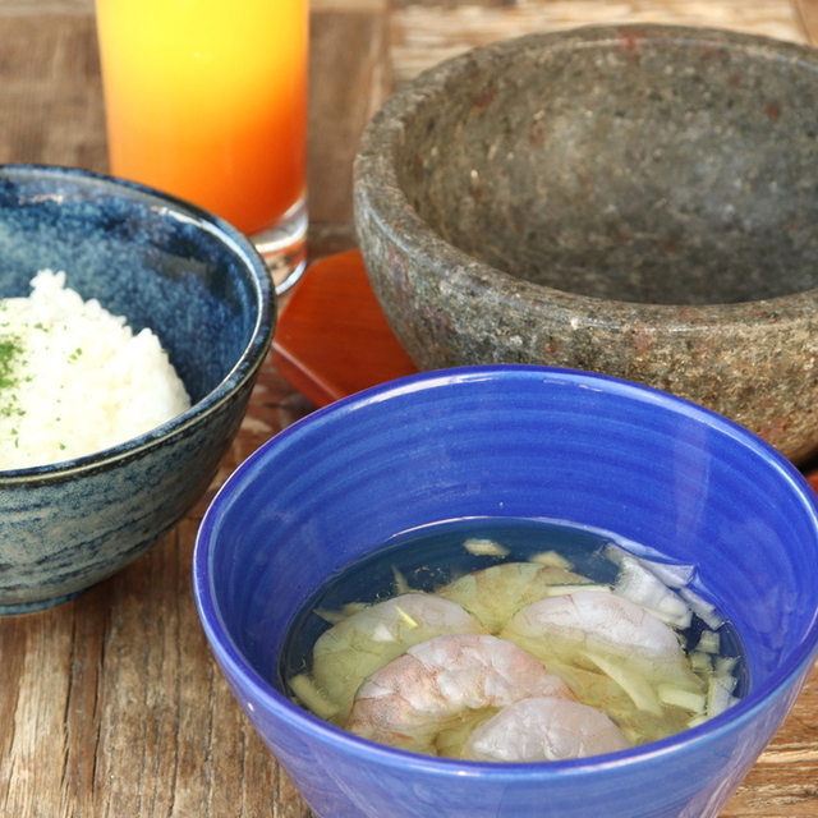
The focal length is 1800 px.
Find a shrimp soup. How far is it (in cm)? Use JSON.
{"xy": [511, 644], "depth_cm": 37.0}
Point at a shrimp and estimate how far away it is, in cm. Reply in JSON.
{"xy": [447, 693], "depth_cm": 36.0}
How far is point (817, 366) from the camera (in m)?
0.424
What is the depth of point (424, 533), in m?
0.415
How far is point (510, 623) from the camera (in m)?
0.384
